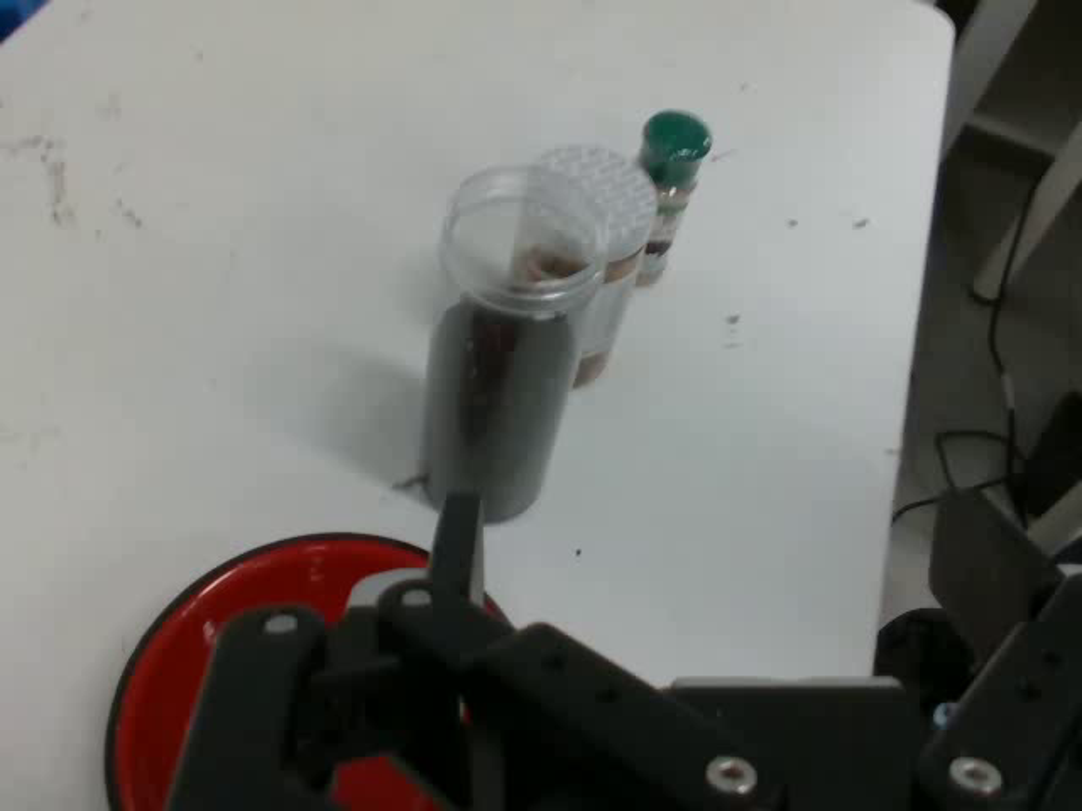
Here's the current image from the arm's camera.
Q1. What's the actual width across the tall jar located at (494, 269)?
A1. 5.9 cm

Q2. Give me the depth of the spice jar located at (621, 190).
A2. 47.4 cm

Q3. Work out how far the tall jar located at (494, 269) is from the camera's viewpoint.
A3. 37.5 cm

